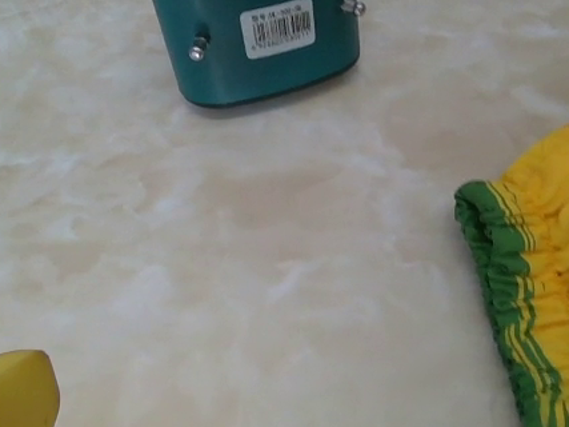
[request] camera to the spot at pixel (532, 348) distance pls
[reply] 14.1 cm or so.
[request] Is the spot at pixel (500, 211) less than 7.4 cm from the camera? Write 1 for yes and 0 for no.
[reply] 0
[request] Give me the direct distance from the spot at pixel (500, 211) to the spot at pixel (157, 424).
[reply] Roughly 12.0 cm.
